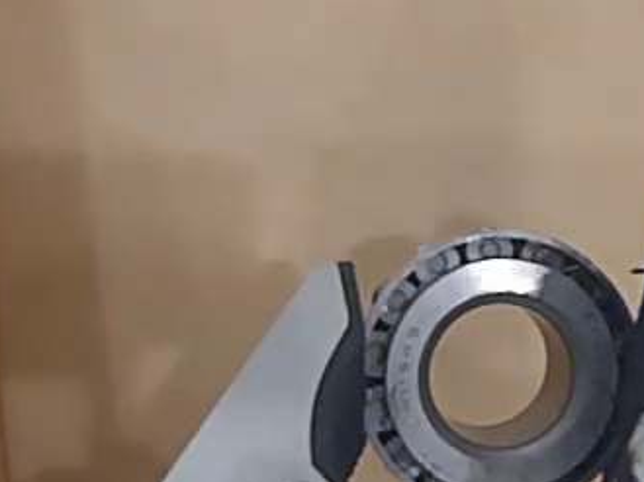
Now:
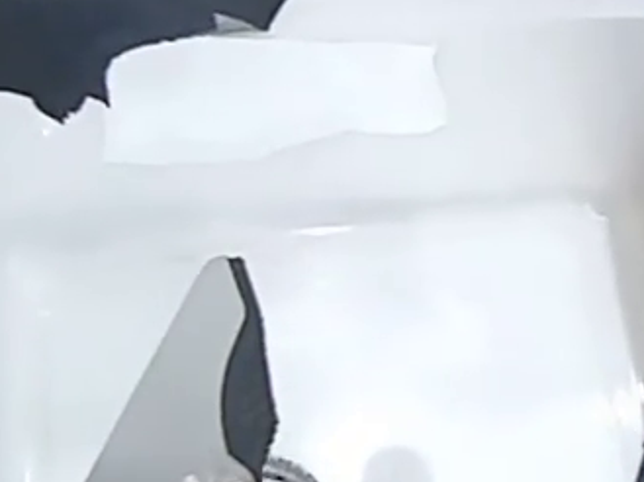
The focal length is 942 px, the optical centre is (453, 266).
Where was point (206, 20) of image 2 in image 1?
out of view
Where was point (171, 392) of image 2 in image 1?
moved
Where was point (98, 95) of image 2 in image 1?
out of view
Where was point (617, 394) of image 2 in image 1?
out of view
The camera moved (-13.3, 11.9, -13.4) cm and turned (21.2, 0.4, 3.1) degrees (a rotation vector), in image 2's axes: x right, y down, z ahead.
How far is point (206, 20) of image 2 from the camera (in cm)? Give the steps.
In image 1: out of view, so can't triangulate
Estimated depth ≈ 17.0 cm
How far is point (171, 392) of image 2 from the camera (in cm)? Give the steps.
In image 1: it moved, so can't triangulate
Estimated depth ≈ 10.2 cm
